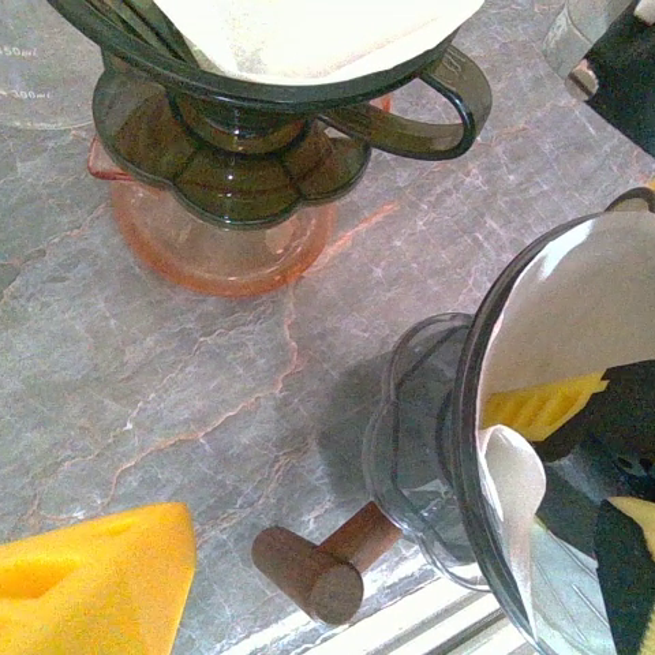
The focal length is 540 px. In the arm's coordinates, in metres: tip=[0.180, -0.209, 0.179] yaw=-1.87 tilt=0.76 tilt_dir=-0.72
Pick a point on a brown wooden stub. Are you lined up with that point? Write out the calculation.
Brown wooden stub: pixel (314, 565)
Where the gripper would land, going straight down: (265, 484)
Offset right in the picture ≈ 0.006 m
Offset up in the picture ≈ -0.022 m
Picture right, in the arm's axes = (cos(yaw), sin(yaw)) = (cos(-1.87), sin(-1.87)) = (-0.295, -0.956)
Picture up, in the arm's axes = (-sin(yaw), cos(yaw)) = (0.956, -0.295)
Move = offset right * picture right + offset up * picture up = 0.006 * (-0.295, -0.956) + (-0.022) * (0.956, -0.295) = (-0.023, 0.001) m
Target = tip + move = (0.180, -0.209) + (-0.023, 0.001) = (0.157, -0.208) m
Distance to move = sqrt((-0.023)^2 + 0.001^2) = 0.023 m
Lined up (within 0.02 m)? 0.023 >= 0.02, so no
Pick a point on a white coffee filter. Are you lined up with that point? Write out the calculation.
White coffee filter: pixel (613, 294)
Where the gripper would land, going straight down: (265, 484)
Offset right in the picture ≈ 0.061 m
Offset up in the picture ≈ 0.050 m
Picture right, in the arm's axes = (cos(yaw), sin(yaw)) = (cos(-1.87), sin(-1.87)) = (-0.295, -0.956)
Picture up, in the arm's axes = (-sin(yaw), cos(yaw)) = (0.956, -0.295)
Move = offset right * picture right + offset up * picture up = 0.061 * (-0.295, -0.956) + 0.050 * (0.956, -0.295) = (0.030, -0.073) m
Target = tip + move = (0.180, -0.209) + (0.030, -0.073) = (0.210, -0.282) m
Distance to move = sqrt(0.030^2 + (-0.073)^2) = 0.079 m
Lined up (within 0.02 m)? 0.079 >= 0.02, so no
